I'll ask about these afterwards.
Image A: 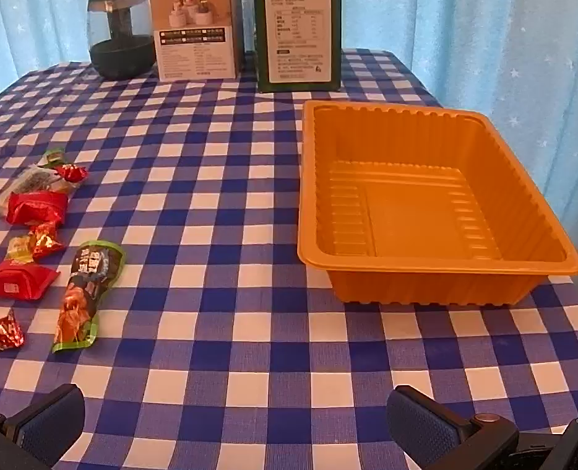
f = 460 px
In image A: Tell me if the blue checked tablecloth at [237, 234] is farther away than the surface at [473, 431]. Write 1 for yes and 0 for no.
1

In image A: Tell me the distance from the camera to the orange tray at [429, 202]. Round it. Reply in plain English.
The camera sees the orange tray at [429, 202] at a depth of 0.47 m.

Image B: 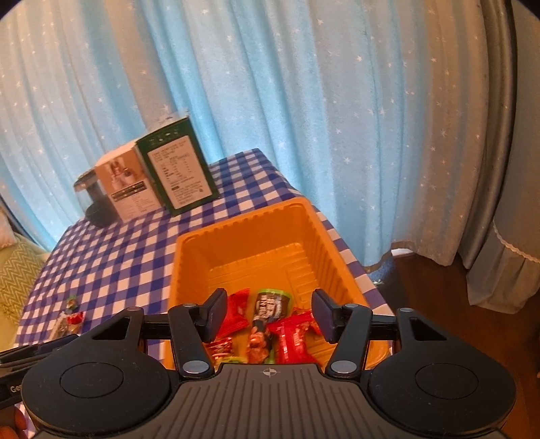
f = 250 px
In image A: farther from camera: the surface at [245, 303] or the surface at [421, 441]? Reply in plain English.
Of the surface at [245, 303] and the surface at [421, 441], the one with the larger depth is the surface at [245, 303].

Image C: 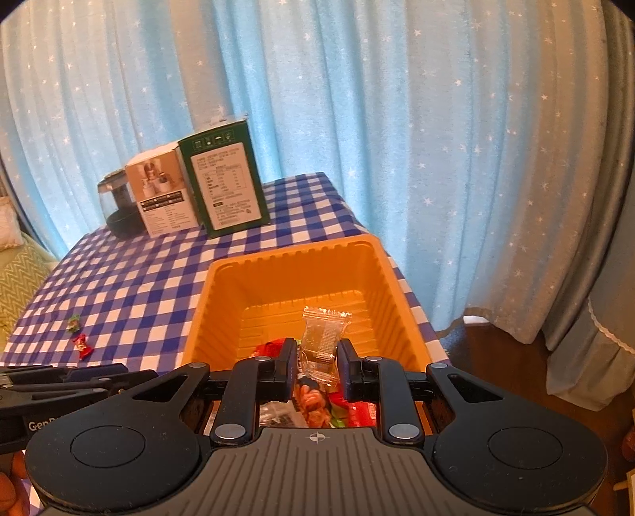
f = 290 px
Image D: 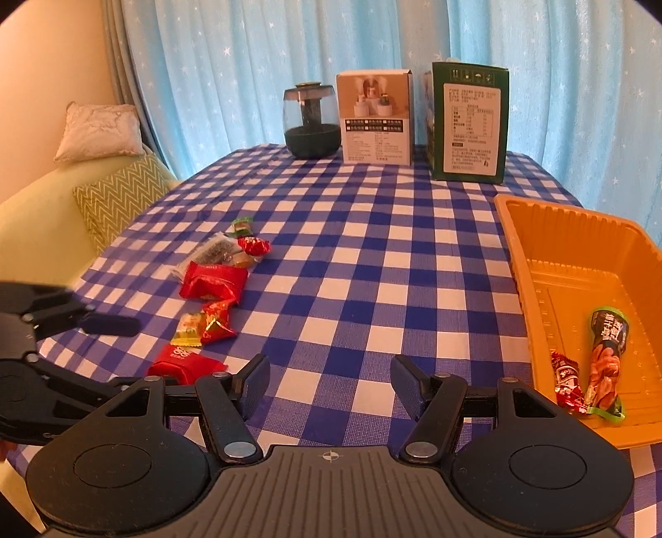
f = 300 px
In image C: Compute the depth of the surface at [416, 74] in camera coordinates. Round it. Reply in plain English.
The distance from the camera to the surface at [416, 74] is 0.59 m.

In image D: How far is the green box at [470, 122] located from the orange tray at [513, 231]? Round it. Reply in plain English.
A straight line from the green box at [470, 122] to the orange tray at [513, 231] would be 0.28 m long.

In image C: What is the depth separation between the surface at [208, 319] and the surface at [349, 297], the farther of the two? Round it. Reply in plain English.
Measured from the camera, the surface at [349, 297] sits behind the surface at [208, 319] by 0.07 m.

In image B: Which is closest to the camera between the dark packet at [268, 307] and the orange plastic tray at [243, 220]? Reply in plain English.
Comparing the dark packet at [268, 307] and the orange plastic tray at [243, 220], the smaller distance from the camera belongs to the dark packet.

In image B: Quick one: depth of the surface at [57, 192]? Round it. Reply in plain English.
The camera is separated from the surface at [57, 192] by 0.90 m.

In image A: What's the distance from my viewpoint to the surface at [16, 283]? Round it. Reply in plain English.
Measured from the camera, the surface at [16, 283] is 0.35 m away.

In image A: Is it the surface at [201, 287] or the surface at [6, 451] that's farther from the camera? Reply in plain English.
Of the surface at [201, 287] and the surface at [6, 451], the more distant from the viewpoint is the surface at [201, 287].

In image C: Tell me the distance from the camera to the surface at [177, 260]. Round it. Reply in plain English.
Measured from the camera, the surface at [177, 260] is 0.52 m away.

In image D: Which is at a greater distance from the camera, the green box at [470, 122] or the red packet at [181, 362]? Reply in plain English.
In terms of distance to the camera, between the green box at [470, 122] and the red packet at [181, 362] the larger belongs to the green box.

